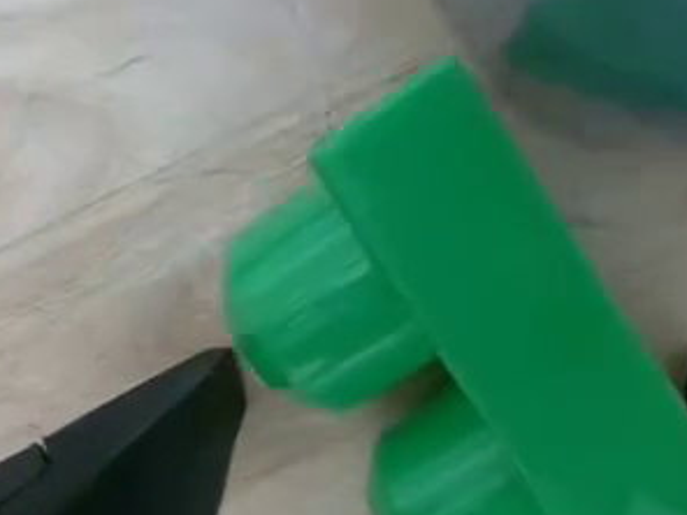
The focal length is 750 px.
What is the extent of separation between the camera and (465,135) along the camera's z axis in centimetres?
7.4

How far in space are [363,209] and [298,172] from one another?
0.035 meters

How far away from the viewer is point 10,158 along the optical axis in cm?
11.1

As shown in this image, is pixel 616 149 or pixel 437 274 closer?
pixel 437 274

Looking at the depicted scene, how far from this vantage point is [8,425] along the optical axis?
11.5cm

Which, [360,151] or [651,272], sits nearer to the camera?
[360,151]

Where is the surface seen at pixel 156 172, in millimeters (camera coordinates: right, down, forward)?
(-27, -12, 110)

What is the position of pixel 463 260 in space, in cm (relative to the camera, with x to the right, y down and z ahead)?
(1.2, 0.0, 7.6)

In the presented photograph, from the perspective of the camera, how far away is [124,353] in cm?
11.3

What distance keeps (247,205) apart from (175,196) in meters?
0.010

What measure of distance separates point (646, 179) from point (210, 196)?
0.208 feet

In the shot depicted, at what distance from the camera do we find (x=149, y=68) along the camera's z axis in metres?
0.108

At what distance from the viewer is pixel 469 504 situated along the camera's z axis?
0.089 m

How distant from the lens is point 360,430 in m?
0.113

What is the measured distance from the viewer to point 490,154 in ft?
0.243

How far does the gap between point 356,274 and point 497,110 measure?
0.124 feet

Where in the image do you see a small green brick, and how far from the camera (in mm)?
[486,372], 78 mm
